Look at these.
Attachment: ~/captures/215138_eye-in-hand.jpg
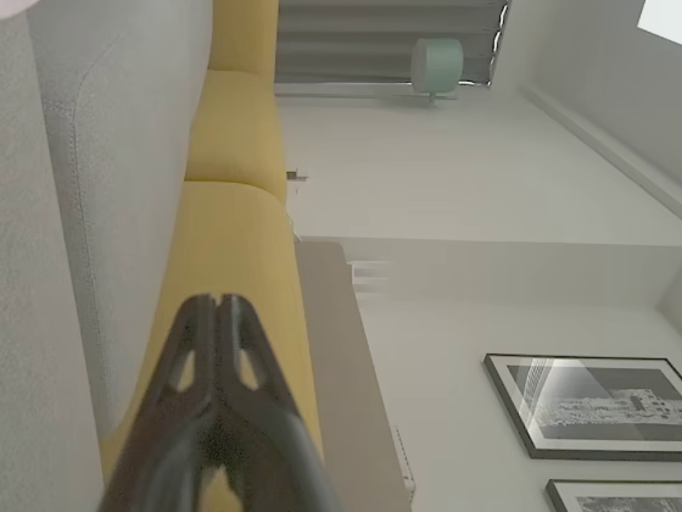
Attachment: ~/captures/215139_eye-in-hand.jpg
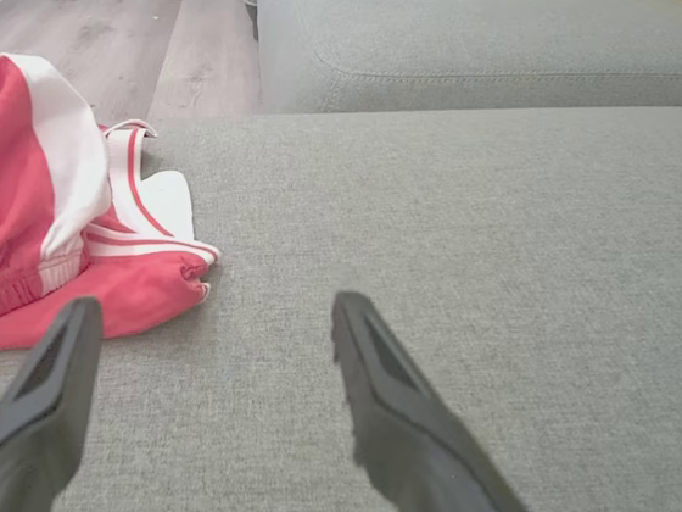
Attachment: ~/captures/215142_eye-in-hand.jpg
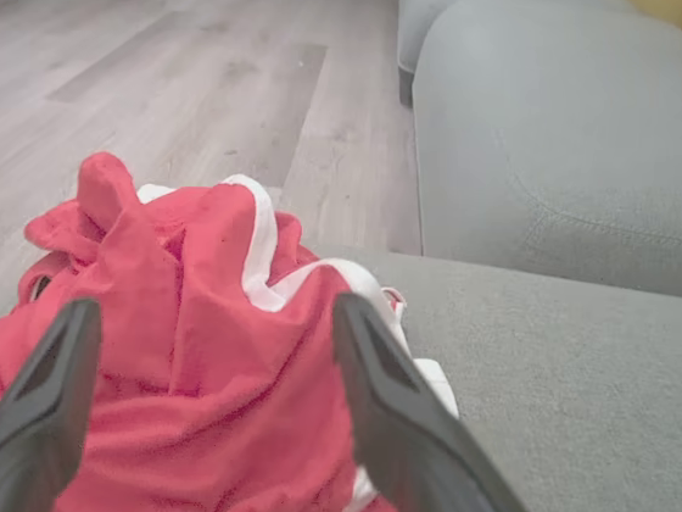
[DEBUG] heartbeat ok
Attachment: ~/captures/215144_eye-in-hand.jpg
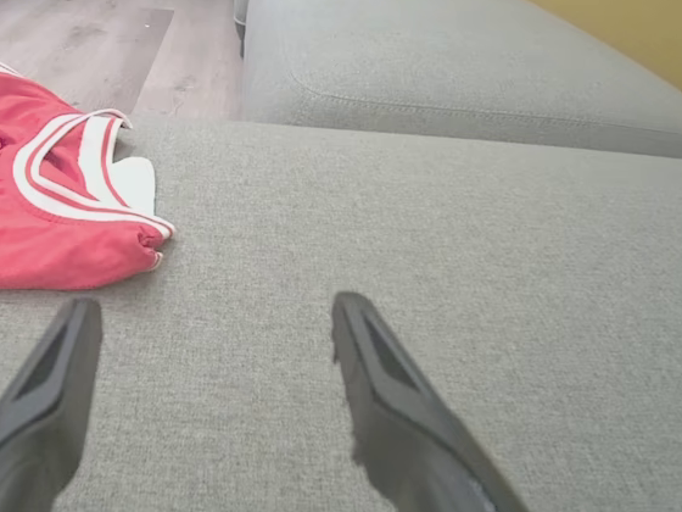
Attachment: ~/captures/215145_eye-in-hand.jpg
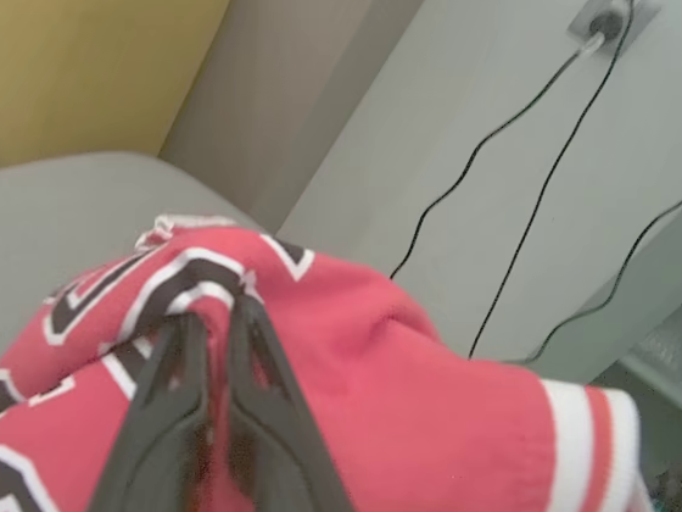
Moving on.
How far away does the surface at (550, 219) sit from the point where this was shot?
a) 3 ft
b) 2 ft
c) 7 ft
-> a
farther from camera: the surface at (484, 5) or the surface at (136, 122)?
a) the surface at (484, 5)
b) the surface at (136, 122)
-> a
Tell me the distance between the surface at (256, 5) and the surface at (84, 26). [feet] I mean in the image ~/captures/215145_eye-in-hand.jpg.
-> 1 ft.
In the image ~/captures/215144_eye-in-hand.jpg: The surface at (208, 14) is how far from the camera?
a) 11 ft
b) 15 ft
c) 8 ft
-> c
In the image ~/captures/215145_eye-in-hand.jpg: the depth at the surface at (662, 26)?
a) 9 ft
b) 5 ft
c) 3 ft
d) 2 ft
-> c
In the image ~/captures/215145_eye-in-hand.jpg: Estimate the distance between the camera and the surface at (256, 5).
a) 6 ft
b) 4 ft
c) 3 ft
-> c
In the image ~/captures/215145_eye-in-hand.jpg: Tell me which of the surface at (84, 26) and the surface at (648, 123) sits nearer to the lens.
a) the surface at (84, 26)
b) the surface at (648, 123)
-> a
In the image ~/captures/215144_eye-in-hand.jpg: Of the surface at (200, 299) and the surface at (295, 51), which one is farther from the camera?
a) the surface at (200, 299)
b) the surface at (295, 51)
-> b
